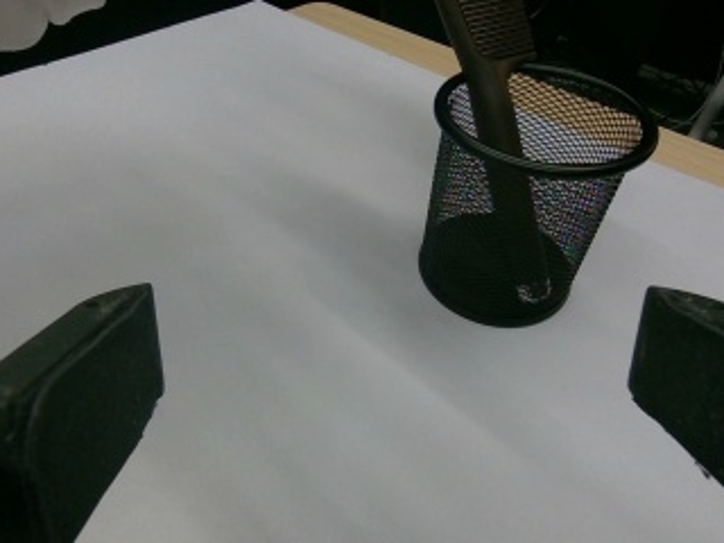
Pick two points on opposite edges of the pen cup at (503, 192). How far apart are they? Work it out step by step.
True size ≈ 12.3 cm
Edges: (441, 298), (574, 72)
Size in the image = √((574 − 441)² + (298 − 72)²) = 262 px
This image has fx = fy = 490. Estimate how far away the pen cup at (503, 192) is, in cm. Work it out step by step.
Distance from the camera = focal length × true size / size in the image = 490 × 12.3 / 262 = 23.0 cm
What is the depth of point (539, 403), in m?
0.220
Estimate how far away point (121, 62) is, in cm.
44.2
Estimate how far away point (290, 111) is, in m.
0.390
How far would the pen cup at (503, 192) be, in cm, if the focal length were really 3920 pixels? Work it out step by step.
Distance from the camera = focal length × true size / size in the image = 3920 × 12.3 / 262 = 184.0 cm
